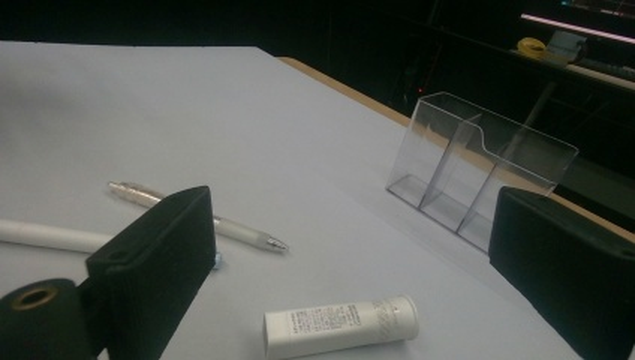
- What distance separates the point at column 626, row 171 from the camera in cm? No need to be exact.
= 151
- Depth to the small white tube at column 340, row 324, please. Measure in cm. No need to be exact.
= 18
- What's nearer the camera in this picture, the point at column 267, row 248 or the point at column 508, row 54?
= point at column 267, row 248
